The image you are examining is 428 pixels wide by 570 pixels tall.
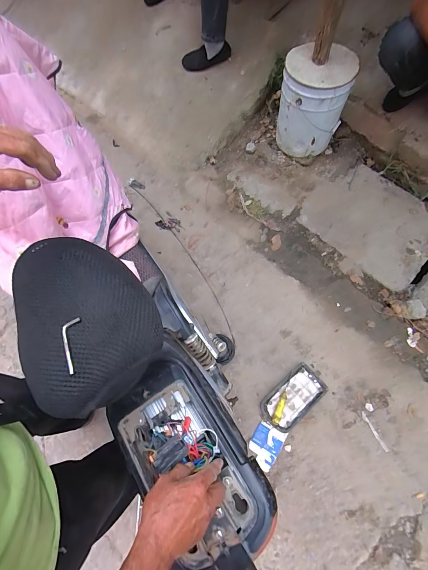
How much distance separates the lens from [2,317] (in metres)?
1.318

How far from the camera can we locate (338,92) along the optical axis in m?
1.236

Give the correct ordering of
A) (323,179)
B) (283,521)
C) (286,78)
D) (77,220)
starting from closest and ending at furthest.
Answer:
(77,220) → (283,521) → (286,78) → (323,179)

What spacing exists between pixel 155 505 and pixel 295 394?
2.832 feet

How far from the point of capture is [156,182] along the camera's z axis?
1.545 meters

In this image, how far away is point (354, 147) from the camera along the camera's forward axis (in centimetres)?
160.6

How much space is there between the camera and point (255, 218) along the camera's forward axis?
143.5cm

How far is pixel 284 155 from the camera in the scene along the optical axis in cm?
156.6

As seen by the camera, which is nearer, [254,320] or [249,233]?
[254,320]

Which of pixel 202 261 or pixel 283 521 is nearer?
pixel 283 521

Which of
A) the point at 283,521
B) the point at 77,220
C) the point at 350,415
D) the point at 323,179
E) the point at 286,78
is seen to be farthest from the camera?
the point at 323,179

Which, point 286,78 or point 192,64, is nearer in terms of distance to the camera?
point 286,78

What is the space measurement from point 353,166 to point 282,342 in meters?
1.053

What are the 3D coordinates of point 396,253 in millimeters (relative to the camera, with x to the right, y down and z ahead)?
(872, -152, 1370)

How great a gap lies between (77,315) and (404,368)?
1.299 meters

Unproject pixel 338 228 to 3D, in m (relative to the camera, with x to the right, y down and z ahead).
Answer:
(0.618, -0.281, 1.421)

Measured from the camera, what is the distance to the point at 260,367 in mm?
1191

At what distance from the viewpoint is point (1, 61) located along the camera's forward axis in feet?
1.911

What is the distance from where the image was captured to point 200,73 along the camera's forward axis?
1.659 metres

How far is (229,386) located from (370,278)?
0.912 meters

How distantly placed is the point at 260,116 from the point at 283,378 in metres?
1.458

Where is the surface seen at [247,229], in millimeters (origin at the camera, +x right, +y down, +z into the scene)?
(167, -276, 1422)

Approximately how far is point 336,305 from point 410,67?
1009 millimetres
